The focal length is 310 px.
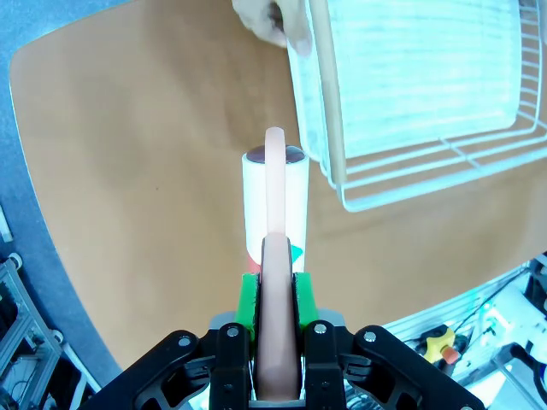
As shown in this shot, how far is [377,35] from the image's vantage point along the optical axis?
357 millimetres

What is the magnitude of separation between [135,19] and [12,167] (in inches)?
51.44

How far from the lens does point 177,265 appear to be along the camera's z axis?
434mm

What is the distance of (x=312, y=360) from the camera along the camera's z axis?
0.094 m

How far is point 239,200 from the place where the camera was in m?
0.418

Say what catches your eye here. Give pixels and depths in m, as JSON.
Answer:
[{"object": "roller", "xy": [275, 205], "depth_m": 0.156}]

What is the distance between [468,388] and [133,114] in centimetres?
129.3

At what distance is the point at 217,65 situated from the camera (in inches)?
13.99

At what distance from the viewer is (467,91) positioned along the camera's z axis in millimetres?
408

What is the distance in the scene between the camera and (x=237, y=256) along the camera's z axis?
0.445 meters

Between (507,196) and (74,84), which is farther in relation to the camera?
(507,196)

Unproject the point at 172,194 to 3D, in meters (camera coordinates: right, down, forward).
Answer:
(-0.135, -0.021, 0.400)

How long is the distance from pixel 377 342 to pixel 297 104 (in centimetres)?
33.5

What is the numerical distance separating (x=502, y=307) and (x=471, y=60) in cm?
69.0

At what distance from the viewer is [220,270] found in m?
0.448

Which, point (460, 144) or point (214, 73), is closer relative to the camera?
point (214, 73)

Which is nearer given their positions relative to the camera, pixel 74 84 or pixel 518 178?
pixel 74 84

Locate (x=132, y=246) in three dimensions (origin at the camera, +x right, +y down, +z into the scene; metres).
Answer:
(-0.202, 0.053, 0.413)
